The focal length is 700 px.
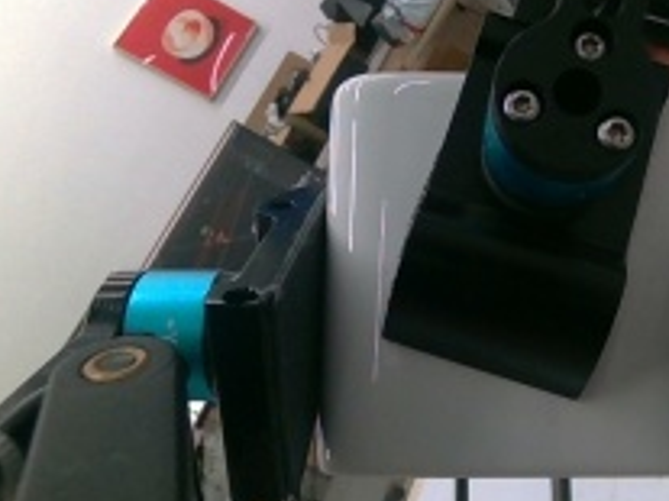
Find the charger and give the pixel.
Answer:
(389, 266)

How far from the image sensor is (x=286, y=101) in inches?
129.97

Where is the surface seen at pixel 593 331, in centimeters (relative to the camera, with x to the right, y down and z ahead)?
(2.8, 0.9, 7.3)

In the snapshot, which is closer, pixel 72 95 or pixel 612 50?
pixel 612 50

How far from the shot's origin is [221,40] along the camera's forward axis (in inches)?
133.45

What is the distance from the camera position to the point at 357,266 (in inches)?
3.55

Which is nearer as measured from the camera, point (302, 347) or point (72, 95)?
point (302, 347)

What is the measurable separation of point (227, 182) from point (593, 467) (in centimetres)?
184.5

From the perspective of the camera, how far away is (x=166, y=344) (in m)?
0.08

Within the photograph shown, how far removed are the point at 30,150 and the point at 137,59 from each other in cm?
60.1

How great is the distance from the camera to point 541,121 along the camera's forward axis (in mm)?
65

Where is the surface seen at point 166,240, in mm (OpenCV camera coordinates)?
(-410, -26, 1846)

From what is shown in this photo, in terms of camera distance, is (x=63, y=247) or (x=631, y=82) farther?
(x=63, y=247)

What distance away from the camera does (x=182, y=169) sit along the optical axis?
10.679ft

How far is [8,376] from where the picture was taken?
9.907 feet

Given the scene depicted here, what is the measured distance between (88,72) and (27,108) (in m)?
0.29

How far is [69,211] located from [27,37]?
805mm

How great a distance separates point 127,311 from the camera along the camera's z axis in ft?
0.28
